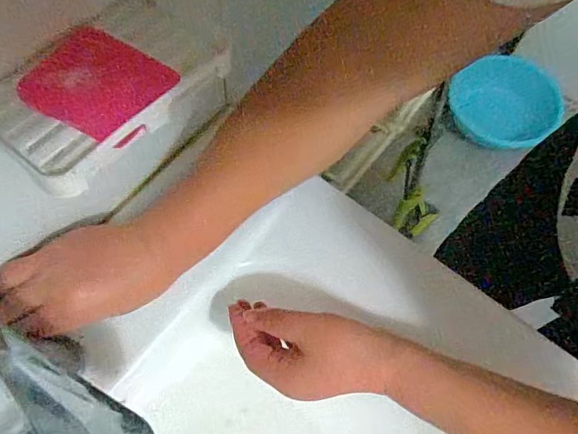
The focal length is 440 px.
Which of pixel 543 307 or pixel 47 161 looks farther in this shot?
pixel 543 307

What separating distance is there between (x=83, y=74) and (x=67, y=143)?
39 mm

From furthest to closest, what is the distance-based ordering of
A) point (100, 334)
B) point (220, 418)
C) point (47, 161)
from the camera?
point (220, 418) → point (100, 334) → point (47, 161)

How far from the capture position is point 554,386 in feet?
1.285

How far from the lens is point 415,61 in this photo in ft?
0.949

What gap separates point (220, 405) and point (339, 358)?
0.211 m

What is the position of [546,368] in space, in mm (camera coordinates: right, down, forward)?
(230, 136, 399)

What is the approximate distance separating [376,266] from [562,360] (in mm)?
180

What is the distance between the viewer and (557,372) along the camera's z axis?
15.63 inches

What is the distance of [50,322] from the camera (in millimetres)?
307

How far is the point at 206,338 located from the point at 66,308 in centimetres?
19.5

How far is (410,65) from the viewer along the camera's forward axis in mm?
291

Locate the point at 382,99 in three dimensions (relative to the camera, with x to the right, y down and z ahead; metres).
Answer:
(0.063, -0.079, 0.305)

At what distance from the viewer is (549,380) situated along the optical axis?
39.5 centimetres

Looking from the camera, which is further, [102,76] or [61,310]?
[61,310]

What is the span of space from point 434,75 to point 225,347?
338 millimetres

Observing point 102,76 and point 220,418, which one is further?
point 220,418

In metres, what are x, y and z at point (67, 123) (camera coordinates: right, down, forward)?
(-0.110, -0.046, 0.213)

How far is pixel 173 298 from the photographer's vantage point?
0.402 metres

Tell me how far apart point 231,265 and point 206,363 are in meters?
0.126

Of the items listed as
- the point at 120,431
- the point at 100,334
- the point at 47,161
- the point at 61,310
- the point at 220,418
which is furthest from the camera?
the point at 220,418

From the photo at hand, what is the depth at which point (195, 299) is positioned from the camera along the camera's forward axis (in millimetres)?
415

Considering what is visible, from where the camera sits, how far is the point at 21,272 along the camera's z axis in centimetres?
31.0
